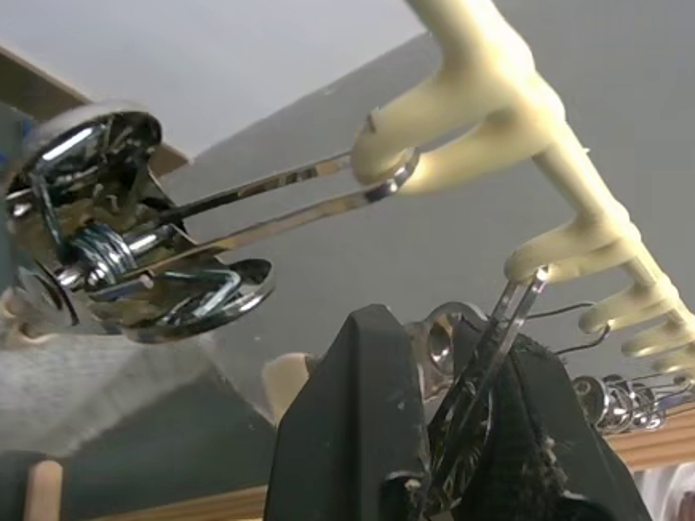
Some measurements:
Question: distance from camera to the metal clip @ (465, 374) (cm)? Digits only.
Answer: 7.9

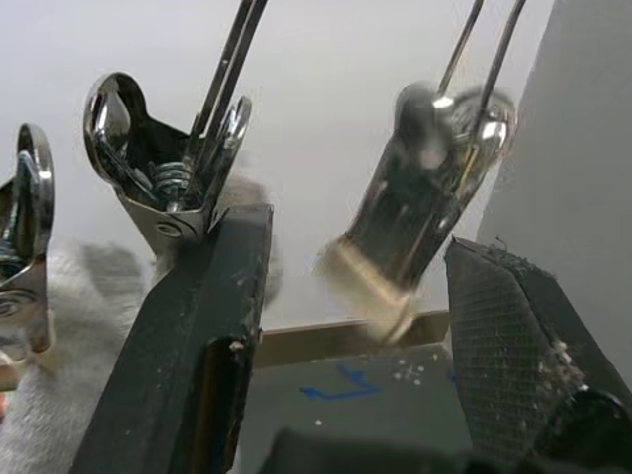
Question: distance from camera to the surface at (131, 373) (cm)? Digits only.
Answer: 6.4

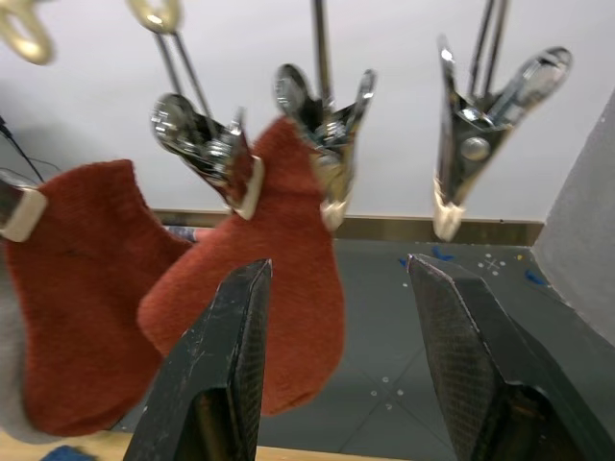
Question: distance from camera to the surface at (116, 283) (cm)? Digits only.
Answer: 21.2

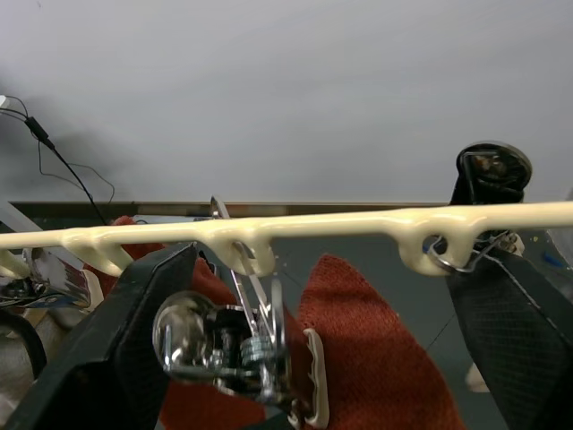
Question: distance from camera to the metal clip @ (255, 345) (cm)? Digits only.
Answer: 6.9

